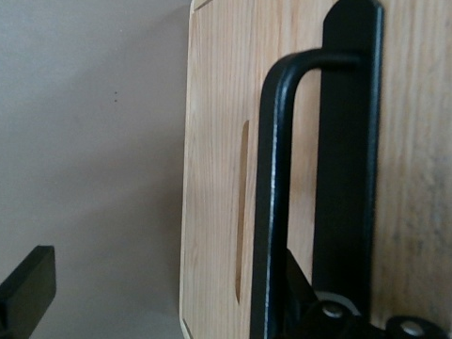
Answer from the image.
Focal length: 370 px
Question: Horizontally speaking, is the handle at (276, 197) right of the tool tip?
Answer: Yes

